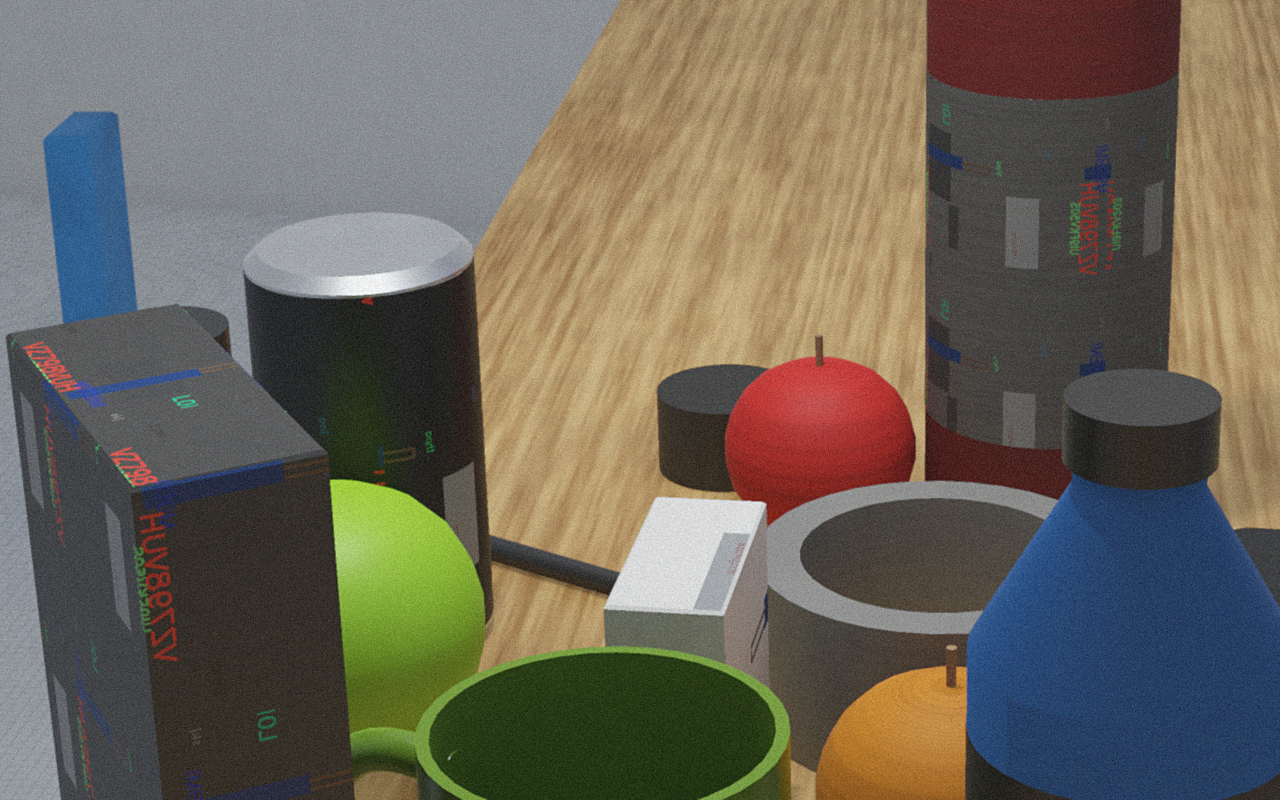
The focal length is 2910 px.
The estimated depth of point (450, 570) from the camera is 775mm.
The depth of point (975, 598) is 844mm.
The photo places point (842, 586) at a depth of 836mm.
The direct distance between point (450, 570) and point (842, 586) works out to 124mm.
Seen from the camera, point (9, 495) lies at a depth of 2775mm.
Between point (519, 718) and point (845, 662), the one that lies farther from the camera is point (845, 662).
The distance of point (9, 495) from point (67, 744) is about 2227mm.
